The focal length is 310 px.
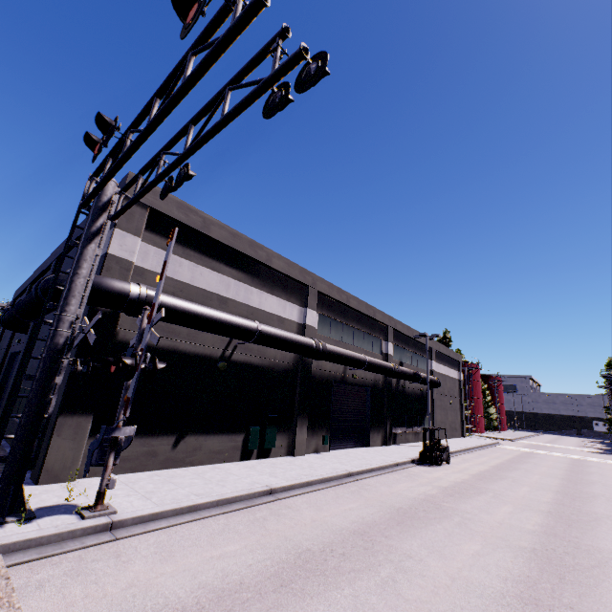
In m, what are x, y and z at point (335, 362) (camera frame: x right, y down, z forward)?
(1.84, 3.60, 19.34)

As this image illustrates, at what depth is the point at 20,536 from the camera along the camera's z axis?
5957 mm

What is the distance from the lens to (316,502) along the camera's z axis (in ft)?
34.1

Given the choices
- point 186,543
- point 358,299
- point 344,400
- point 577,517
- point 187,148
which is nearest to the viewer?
point 187,148

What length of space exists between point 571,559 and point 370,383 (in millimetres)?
16547

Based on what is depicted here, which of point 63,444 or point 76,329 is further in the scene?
point 63,444

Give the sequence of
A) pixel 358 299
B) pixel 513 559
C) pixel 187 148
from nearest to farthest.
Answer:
pixel 187 148, pixel 513 559, pixel 358 299

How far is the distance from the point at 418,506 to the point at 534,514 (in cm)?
432

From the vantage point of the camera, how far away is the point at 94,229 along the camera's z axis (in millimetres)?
8672

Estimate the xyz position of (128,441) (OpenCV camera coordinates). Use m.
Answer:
(-4.66, 3.55, 8.04)

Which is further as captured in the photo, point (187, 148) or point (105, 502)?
point (105, 502)

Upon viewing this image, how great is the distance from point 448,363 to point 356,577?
125 feet

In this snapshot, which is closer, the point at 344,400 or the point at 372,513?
the point at 372,513

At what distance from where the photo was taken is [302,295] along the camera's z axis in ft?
63.4

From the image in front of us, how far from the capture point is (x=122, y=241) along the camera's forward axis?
11.5m

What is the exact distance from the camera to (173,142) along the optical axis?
7.32 metres

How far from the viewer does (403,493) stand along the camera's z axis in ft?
40.6

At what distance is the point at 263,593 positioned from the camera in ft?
17.6

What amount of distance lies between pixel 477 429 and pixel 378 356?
40602 millimetres

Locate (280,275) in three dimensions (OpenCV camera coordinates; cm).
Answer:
(-149, -177, 1803)

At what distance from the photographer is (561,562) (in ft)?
24.8

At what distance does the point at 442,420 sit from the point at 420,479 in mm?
23091

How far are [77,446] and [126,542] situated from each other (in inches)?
178
